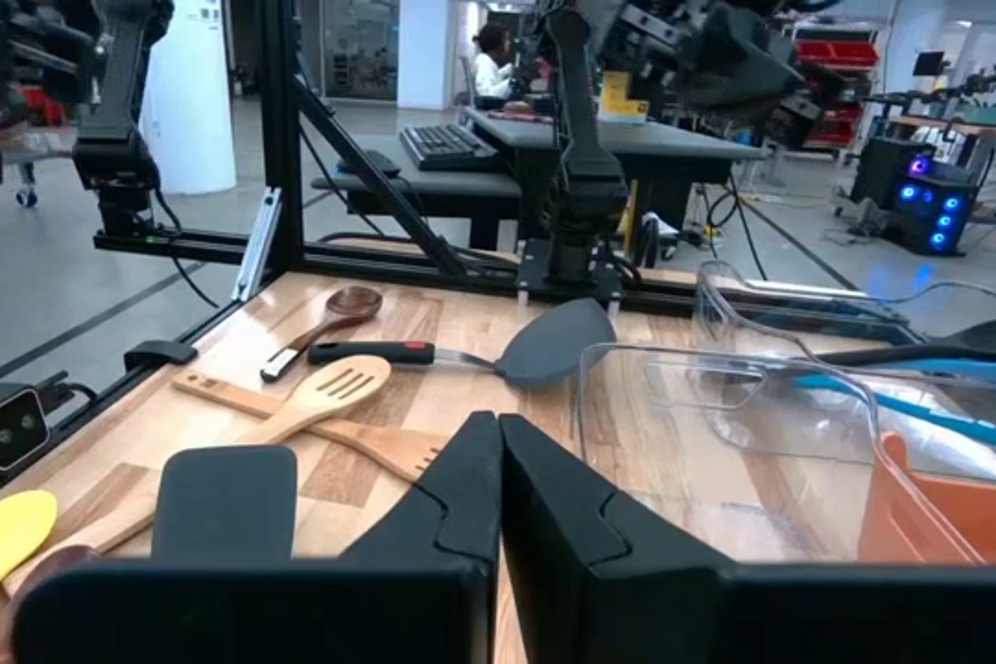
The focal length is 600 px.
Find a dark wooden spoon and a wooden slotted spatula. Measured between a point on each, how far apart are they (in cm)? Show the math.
Dark wooden spoon: pixel (353, 305), depth ≈ 65.1 cm
Wooden slotted spatula: pixel (349, 380), depth ≈ 50.4 cm
Gap in the image plane ≈ 7.3 cm
Depth gap = 65.1 − 50.4 = 14.7 cm
Straight-line distance = √(gap in the image plane² + depth gap²) = √(7.3² + 14.7²) = 16.4 cm
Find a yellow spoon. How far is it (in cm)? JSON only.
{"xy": [8, 532], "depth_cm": 33.6}
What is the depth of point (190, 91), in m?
3.861
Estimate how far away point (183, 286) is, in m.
2.931
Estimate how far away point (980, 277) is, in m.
3.703
